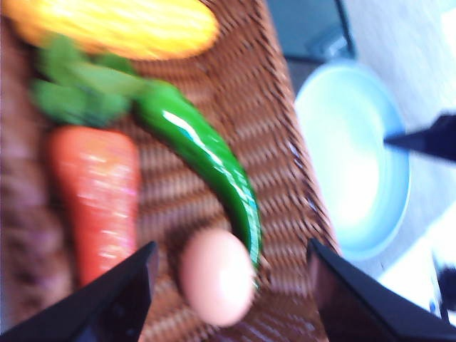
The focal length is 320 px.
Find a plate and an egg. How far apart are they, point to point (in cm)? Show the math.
Plate: at (347, 112), depth ≈ 41.6 cm
Egg: at (216, 270), depth ≈ 19.0 cm
Gap across the image ≈ 20.3 cm
Depth gap = 41.6 − 19.0 = 22.6 cm
Straight-line distance = √(gap across the image² + depth gap²) = √(20.3² + 22.6²) = 30.4 cm
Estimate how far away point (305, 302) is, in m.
0.250
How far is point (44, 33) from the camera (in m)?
0.160
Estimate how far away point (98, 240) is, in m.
0.163
